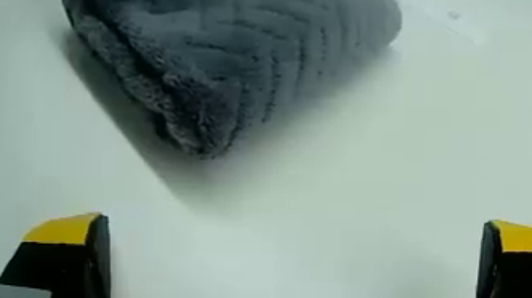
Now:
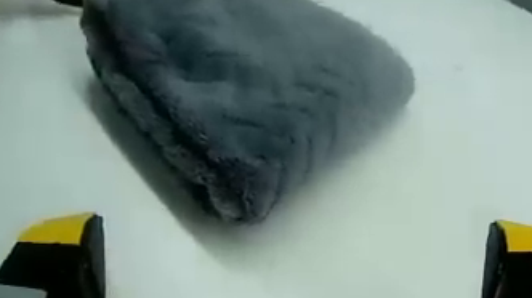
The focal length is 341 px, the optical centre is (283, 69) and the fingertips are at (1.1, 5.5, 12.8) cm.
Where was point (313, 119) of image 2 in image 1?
[280, 40]
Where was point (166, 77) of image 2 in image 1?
[131, 10]
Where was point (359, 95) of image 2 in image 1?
[334, 20]
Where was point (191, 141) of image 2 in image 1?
[150, 68]
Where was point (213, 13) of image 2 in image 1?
out of view
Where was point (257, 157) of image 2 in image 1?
[215, 78]
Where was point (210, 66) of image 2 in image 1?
out of view
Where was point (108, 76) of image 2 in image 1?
[78, 19]
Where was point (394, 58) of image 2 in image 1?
out of view
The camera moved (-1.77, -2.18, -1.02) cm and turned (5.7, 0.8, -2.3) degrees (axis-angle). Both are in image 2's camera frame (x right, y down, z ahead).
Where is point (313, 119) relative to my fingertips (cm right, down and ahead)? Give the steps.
Same point in image 1: (280, 40)
Lens distortion: small
Corrected for the turn = (280, 40) rotated by (-5.7, -0.8, 2.3) degrees = (276, 74)
Disparity in y = 74 - 119 = -45 px
Pixels from centre = 74 - 69 = 5 px
Depth = (focal length × move down - pixels from centre × move ahead) / disparity = (341 × (-2.18) - 5 × (-1.02)) / (-45) = (-743.38 - (-5.1)) / (-45) = -738.28 / (-45) = 16.4 cm
Right of the camera = (x - centre x) × depth / focal length = (313 - 283) × 16.4 / 341 = 1.4 cm
Down from the camera = (y - centre y) × depth / focal length = (119 - 69) × 16.4 / 341 = 2.4 cm
From the fingertips = (right, down, depth) - fingertips = (1.4, 2.4, 16.4) - (1.1, 5.5, 12.8) = (0.3, -3.1, 3.6) cm
If I closed now, would that point be between the fingertips? no
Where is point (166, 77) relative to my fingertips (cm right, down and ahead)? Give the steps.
Same point in image 1: (131, 10)
Lens distortion: too large to triangulate
Depth ≈ 17.3 cm
Right of the camera ≈ -6.2 cm
Down from the camera ≈ 0.4 cm
From the fingertips = (right, down, depth) - fingertips = (-6.2, 0.4, 17.3) - (1.1, 5.5, 12.8) = (-7.3, -5.1, 4.5) cm
If I closed now, would that point be between the fingertips? no
